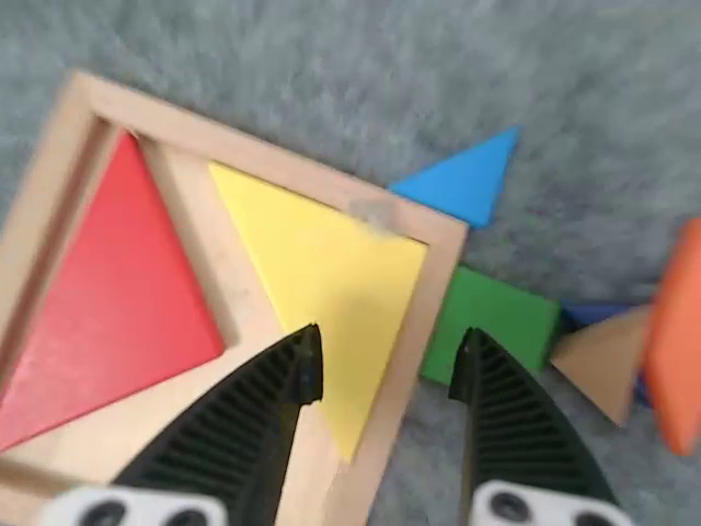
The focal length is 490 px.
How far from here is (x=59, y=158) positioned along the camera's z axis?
141 millimetres

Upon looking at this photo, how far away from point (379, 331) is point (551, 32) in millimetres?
119

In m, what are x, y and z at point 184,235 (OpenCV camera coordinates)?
(-0.053, -0.009, 0.149)

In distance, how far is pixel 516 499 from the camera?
0.074 m

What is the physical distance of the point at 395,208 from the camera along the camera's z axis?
150mm

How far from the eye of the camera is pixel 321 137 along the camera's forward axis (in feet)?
0.513

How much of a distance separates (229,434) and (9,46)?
0.133 metres

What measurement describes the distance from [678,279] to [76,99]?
0.190 meters

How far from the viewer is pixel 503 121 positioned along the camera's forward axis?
0.167m

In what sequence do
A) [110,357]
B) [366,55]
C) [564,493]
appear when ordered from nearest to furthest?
[564,493] → [110,357] → [366,55]

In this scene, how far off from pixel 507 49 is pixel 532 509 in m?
0.147

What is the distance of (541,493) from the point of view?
0.244 ft

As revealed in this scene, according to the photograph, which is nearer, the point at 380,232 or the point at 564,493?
the point at 564,493

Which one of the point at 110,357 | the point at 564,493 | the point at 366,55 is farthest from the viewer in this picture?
the point at 366,55

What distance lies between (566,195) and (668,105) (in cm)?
5.2

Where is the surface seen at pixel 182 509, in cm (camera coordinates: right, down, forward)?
(-2.5, 3.5, 7.0)

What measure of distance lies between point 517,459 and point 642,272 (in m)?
0.119

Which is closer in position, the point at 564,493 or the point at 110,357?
the point at 564,493

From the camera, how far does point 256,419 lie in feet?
0.305

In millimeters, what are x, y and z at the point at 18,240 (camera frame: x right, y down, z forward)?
(-96, -6, 138)

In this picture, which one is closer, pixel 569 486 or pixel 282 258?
pixel 569 486

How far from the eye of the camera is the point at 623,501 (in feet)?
0.562

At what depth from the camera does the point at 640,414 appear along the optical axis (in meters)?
0.173
